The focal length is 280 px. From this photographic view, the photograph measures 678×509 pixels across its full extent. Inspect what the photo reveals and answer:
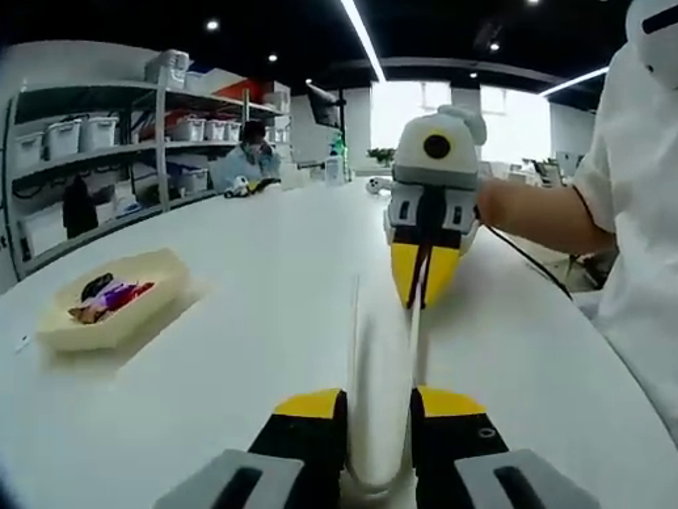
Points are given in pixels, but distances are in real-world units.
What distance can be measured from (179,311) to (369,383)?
195 millimetres

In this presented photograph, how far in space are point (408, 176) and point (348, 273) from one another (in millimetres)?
117

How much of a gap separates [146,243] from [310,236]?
41.4cm

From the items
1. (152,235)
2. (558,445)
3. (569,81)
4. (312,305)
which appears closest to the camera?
(558,445)

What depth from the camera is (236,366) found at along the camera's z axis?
0.16 m

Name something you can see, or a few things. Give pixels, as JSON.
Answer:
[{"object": "shallow cream tray", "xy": [110, 325]}, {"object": "white table", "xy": [147, 399]}]

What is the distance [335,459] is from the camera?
6.3 cm

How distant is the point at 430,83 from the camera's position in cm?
481.1

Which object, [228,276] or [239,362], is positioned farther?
[228,276]

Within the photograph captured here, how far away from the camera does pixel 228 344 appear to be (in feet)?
0.60

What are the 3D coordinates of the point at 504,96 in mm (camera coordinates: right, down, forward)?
(3385, -3489, 4449)

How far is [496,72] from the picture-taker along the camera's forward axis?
153.09 inches

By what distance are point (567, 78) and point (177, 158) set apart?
6.42m

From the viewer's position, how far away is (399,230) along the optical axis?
0.702 ft

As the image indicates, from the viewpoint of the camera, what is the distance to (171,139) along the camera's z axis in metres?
2.40

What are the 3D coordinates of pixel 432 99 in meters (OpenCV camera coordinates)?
(1.832, -3.296, 4.912)

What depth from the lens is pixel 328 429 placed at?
2.96 inches

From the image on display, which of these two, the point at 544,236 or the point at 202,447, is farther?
the point at 544,236
